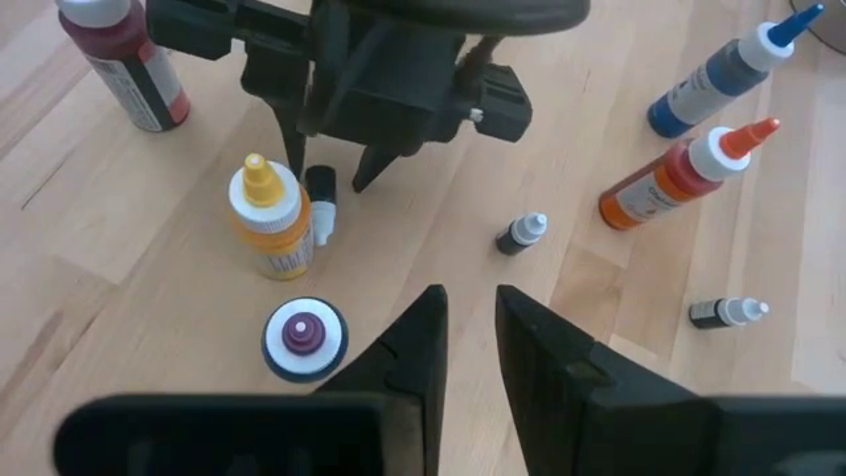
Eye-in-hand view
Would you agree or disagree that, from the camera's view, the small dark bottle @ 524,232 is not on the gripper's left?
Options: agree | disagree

agree

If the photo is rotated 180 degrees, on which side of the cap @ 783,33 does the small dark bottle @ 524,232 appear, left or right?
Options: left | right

right

